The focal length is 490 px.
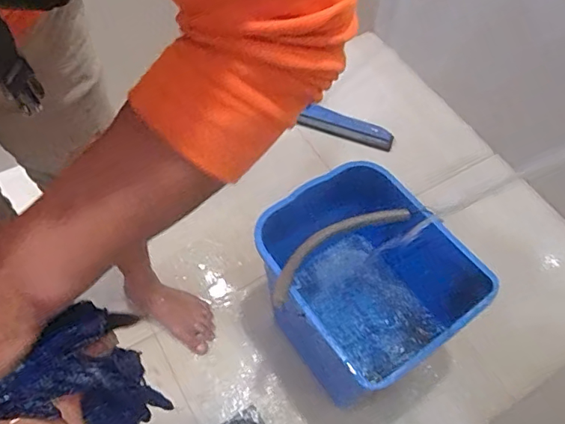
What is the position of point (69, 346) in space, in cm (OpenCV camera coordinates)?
(-13.7, 8.7, 31.6)

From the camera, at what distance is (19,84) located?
15.86 inches

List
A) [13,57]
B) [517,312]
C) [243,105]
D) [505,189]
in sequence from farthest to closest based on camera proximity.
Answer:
[505,189] > [517,312] > [13,57] > [243,105]

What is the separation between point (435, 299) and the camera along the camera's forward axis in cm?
98.1

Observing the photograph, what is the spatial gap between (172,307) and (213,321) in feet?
0.313

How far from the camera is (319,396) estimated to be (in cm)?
102.7

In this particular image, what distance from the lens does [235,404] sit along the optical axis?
1.008 m

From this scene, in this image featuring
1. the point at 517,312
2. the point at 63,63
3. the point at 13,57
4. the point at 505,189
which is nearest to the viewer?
the point at 13,57

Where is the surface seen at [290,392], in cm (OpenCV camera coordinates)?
(1.7, 37.6, 102.8)

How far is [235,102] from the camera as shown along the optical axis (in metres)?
0.280

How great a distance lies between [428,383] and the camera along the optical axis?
103.4 cm

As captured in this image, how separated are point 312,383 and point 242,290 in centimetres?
25.8

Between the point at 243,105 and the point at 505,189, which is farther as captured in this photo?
the point at 505,189

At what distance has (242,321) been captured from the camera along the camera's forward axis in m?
1.101

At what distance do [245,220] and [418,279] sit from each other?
43.6cm

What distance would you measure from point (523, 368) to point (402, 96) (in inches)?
31.18

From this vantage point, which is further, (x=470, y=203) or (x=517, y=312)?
(x=470, y=203)

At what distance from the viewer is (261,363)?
3.464 feet

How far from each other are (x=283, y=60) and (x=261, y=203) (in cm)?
98.5

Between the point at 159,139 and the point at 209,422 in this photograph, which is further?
the point at 209,422

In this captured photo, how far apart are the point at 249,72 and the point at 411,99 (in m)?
1.236

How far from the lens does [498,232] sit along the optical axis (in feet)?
3.996

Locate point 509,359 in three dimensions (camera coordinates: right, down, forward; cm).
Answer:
(47.8, 31.1, 104.1)
